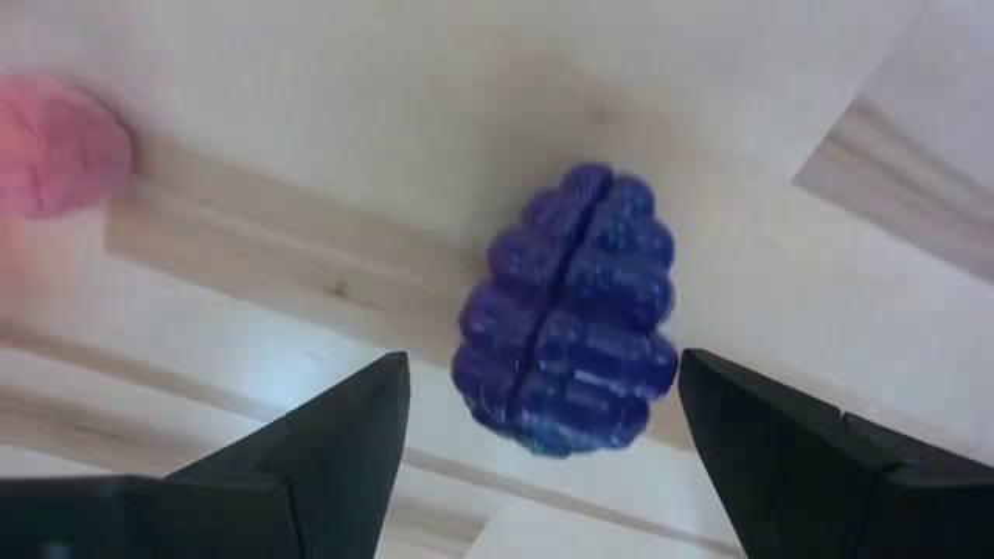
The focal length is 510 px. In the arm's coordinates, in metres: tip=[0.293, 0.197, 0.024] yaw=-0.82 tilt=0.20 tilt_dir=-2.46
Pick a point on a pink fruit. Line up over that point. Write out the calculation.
Pink fruit: at (55, 148)
Going straight down, the gripper lands at: (548, 369)
Gap right in the image ≈ -0.098 m
Gap up in the image ≈ 0.045 m
Image right, in the arm's axes = (cos(yaw), sin(yaw)) = (cos(-0.82), sin(-0.82)) = (0.682, -0.731)
Image up, in the arm's axes = (-sin(yaw), cos(yaw)) = (0.731, 0.682)
Move = gap right × image right + gap up × image up = -0.098 × (0.682, -0.731) + 0.045 × (0.731, 0.682) = (-0.034, 0.102) m
Goal = tip + move = (0.293, 0.197) + (-0.034, 0.102) = (0.259, 0.299) m
Length of the move = √((-0.034)² + 0.102²) = 0.108 m
Lined up before the move (within 0.02 m)? 0.108 ≥ 0.02, so no
